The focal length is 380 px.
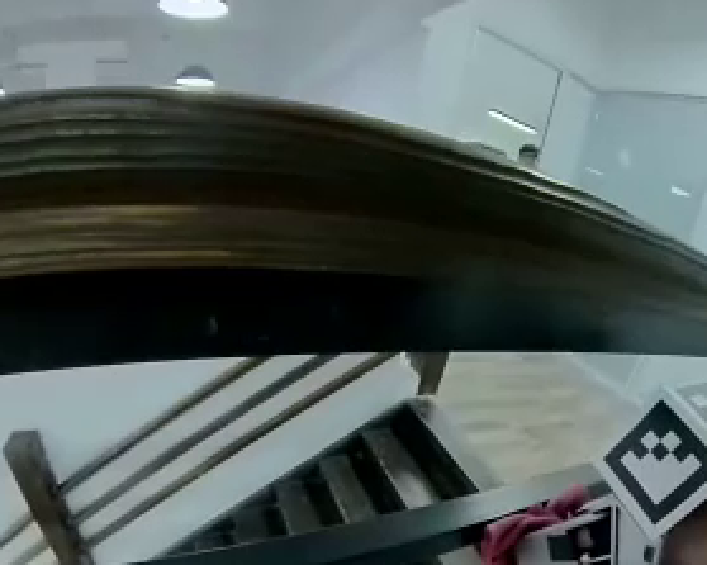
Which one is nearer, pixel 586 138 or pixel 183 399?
pixel 183 399

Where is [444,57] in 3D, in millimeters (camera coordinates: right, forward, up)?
(612, 2728, 1653)

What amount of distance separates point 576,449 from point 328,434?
1437 millimetres

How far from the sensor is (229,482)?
187.2cm

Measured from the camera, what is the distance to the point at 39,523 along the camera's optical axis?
141.5 centimetres

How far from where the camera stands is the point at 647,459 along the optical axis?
0.523 ft

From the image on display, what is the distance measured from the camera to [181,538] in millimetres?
1835

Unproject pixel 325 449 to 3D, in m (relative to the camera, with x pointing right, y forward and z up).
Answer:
(-0.167, 1.983, -0.916)

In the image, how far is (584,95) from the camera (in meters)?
3.216

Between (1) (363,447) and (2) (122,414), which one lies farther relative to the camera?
(1) (363,447)

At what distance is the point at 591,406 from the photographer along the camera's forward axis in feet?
7.748

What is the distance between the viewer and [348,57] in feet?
12.547

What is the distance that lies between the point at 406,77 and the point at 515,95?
970 millimetres

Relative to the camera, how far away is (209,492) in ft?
6.060

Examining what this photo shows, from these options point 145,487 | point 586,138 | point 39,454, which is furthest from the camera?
point 586,138

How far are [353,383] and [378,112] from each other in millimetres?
2380

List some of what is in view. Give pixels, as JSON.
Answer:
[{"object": "handrail", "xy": [203, 252]}]

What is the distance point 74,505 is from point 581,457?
2.842 metres
